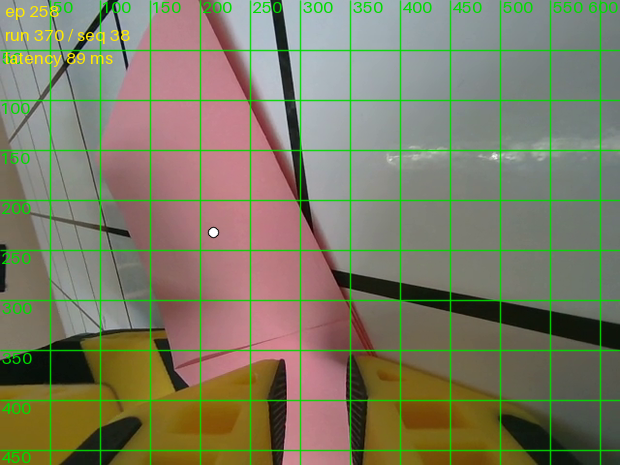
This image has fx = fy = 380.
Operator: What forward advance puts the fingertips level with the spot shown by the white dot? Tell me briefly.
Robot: Something like 4.5 cm.
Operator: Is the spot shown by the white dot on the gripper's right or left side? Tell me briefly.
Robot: I'm going with left.
